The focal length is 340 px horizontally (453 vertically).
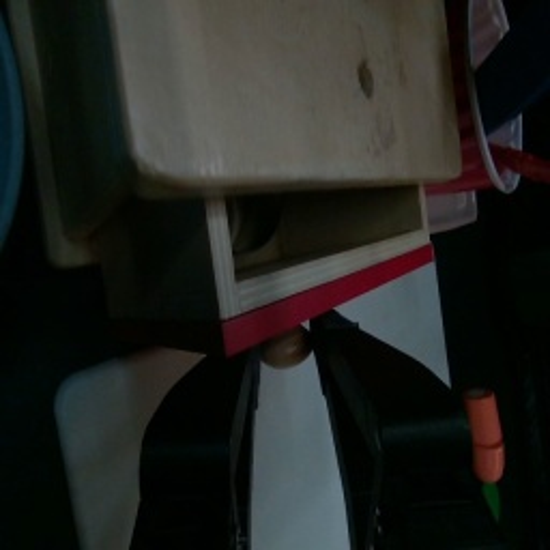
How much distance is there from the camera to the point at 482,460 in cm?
50.4

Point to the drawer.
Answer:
(323, 237)
